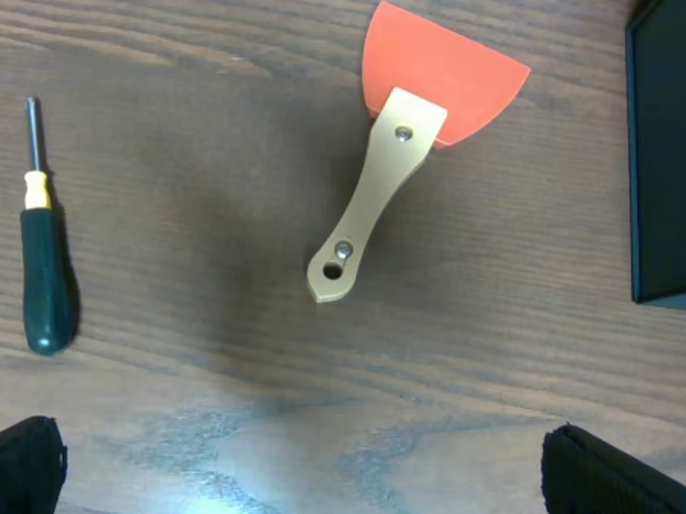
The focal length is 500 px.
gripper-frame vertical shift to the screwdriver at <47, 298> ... down: 47mm
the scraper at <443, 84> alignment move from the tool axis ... right: 80mm, then up: 45mm
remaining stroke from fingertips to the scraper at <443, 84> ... 235mm
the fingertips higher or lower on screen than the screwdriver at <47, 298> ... lower
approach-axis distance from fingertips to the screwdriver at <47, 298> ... 144mm
